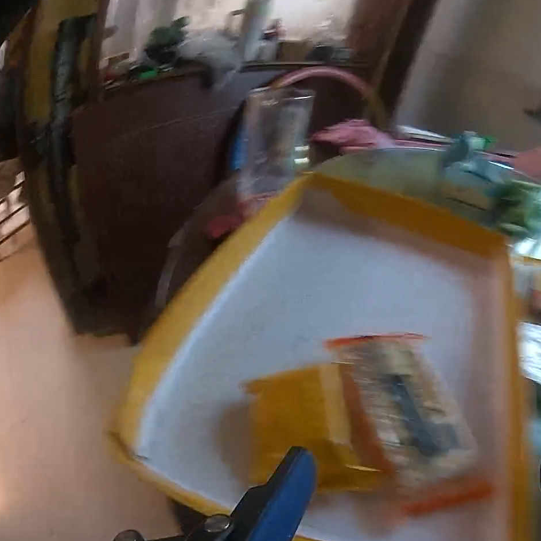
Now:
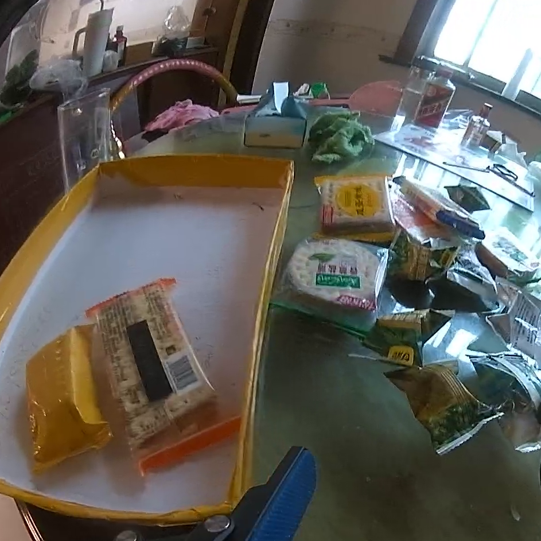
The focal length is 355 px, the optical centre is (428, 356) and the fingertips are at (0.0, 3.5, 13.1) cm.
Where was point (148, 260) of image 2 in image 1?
[375, 299]
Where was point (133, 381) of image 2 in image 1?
[399, 434]
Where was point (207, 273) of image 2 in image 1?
[440, 331]
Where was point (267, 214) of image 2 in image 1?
[484, 284]
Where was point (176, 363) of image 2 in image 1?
[443, 426]
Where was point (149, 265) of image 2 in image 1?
[377, 305]
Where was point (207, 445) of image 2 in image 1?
[461, 502]
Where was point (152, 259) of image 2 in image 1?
[379, 299]
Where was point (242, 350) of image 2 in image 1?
[492, 422]
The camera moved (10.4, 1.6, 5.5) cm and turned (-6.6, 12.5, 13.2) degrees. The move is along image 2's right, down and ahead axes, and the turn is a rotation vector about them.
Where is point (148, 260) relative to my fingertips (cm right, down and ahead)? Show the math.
Match in image 1: (375, 299)
Lens distortion: too large to triangulate
Depth ≈ 20.6 cm
Right of the camera ≈ -21.9 cm
Down from the camera ≈ -7.6 cm
Offset = (right, down, depth) − fingertips = (-21.9, -7.6, 20.6) − (0.0, 3.5, 13.1) = (-21.9, -11.1, 7.5) cm
Would the fingertips close on that exact spot? no
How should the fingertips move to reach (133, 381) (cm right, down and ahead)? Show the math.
Match in image 1: (399, 434)
Lens distortion: too large to triangulate
Depth ≈ 13.7 cm
Right of the camera ≈ -15.4 cm
Down from the camera ≈ 1.3 cm
Offset = (right, down, depth) − fingertips = (-15.4, 1.3, 13.7) − (0.0, 3.5, 13.1) = (-15.4, -2.2, 0.6) cm
Would the fingertips close on that exact spot? no
